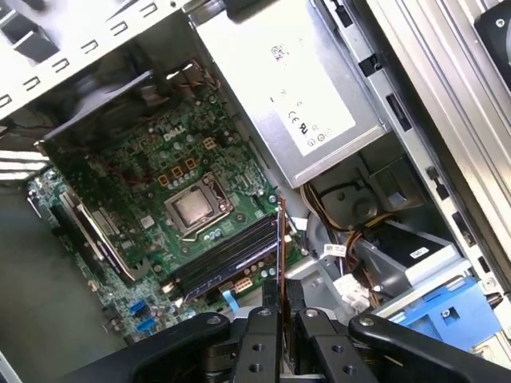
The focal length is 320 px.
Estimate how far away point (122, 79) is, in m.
0.22
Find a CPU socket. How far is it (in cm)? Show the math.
Location: (203, 203)
Endpoints: (173, 221), (222, 191)
Apparent size = √((222 - 173)² + (221 - 191)²) = 57 px
Physical size ≈ 6.6 cm
Depth = focal length · physical size / apparent size = 320 · 6.6 / 57 = 37.1 cm
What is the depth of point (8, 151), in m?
0.28
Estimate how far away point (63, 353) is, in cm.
29.4
